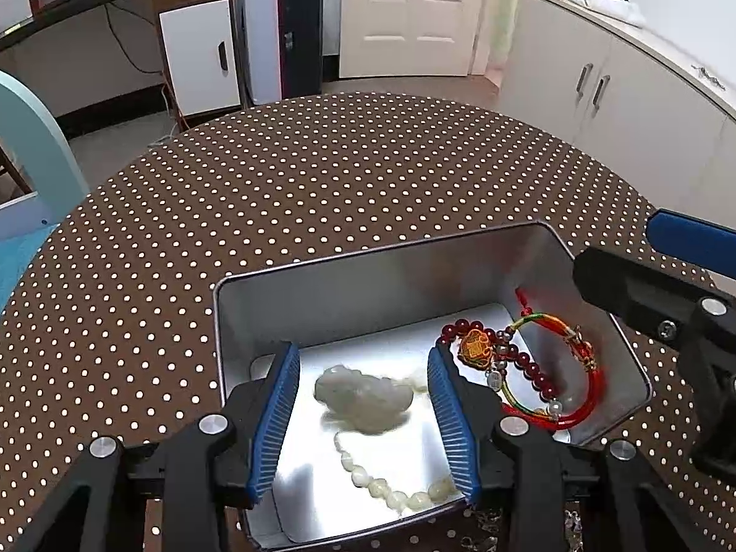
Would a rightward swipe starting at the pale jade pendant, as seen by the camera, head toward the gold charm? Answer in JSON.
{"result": "yes"}
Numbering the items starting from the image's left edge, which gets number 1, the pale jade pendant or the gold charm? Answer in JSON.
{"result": "the pale jade pendant"}
